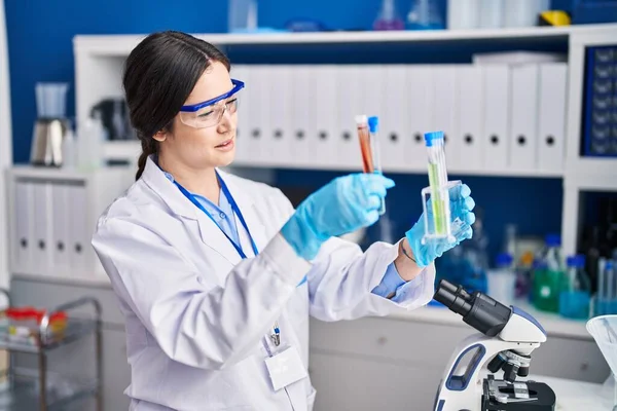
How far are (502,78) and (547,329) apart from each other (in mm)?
739

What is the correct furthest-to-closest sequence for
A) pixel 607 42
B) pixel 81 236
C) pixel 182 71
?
pixel 81 236, pixel 607 42, pixel 182 71

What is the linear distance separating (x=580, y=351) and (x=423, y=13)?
1.14m

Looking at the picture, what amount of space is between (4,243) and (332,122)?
148 cm

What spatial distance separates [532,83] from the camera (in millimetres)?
2232

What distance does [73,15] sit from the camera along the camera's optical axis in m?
3.10

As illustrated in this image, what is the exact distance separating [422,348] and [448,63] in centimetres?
99

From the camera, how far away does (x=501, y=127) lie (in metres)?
2.29

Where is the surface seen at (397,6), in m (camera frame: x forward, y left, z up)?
(2.60, -0.30, 0.68)

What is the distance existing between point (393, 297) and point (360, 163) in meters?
0.90

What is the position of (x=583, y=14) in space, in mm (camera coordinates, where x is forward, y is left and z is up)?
(2199, -794, 550)

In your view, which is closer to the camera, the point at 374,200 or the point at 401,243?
the point at 374,200

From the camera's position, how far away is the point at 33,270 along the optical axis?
2.75m

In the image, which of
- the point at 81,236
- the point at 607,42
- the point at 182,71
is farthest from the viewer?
the point at 81,236

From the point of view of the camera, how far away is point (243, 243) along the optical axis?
5.23 feet

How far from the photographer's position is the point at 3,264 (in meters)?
3.04

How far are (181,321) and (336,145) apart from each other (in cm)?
130

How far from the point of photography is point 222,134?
146 centimetres

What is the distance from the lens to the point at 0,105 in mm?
3098

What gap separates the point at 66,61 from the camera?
3.14 metres

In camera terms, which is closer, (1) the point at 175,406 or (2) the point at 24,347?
(1) the point at 175,406

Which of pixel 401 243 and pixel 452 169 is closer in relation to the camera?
pixel 401 243

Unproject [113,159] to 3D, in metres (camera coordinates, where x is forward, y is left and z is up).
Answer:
(2.83, 0.72, 0.17)
